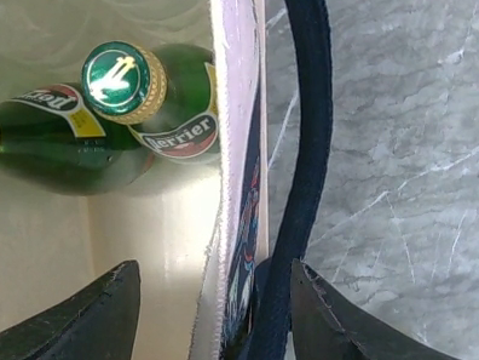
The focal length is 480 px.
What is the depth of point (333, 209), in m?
0.343
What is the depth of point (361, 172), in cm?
33.7
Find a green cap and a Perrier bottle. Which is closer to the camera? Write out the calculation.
Green cap: pixel (125, 78), depth ≈ 16.1 cm
Perrier bottle: pixel (41, 135), depth ≈ 21.7 cm
Compare the depths: 16.1 < 21.7
Closer: green cap
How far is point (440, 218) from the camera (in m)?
0.334
